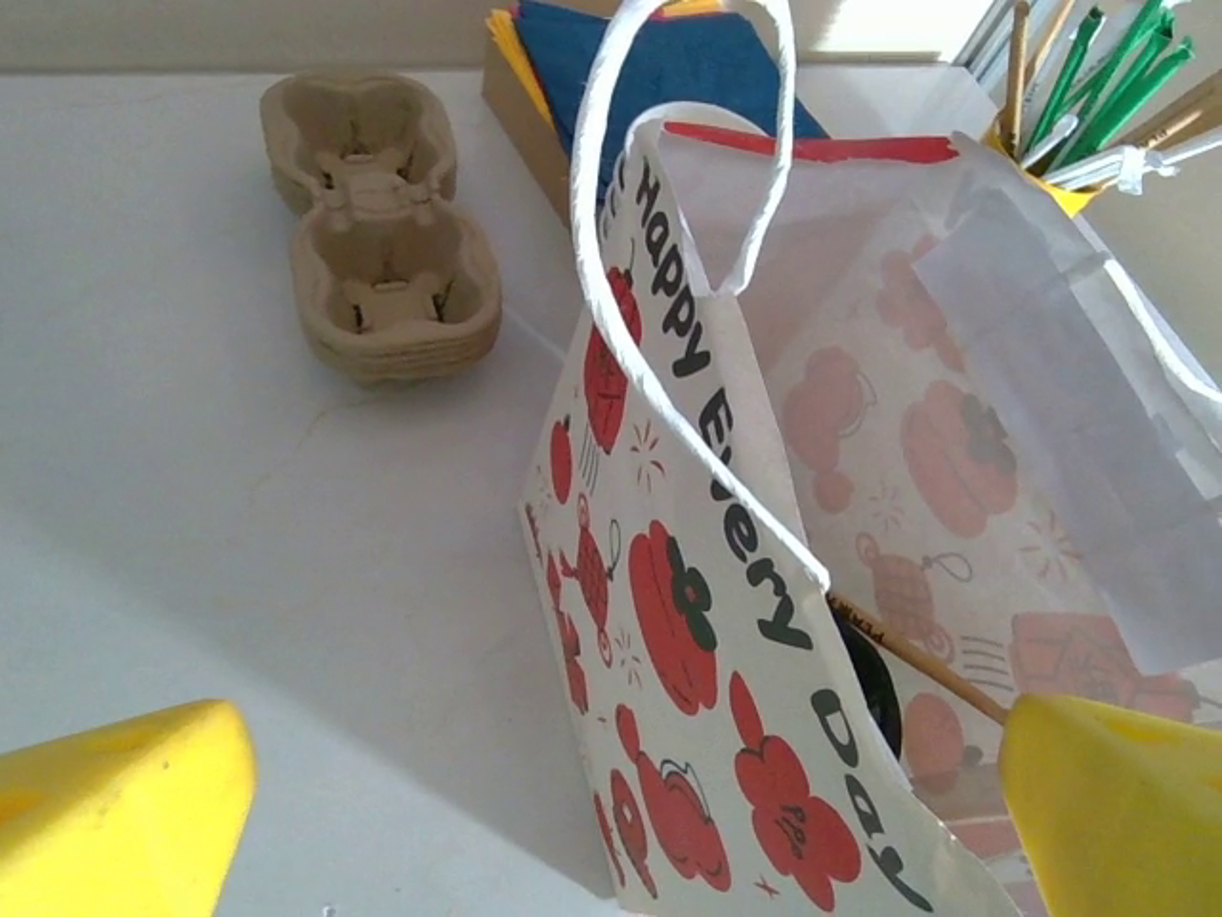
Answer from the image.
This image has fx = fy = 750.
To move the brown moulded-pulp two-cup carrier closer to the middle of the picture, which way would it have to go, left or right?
Right.
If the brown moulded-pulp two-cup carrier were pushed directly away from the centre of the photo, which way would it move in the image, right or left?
Left.
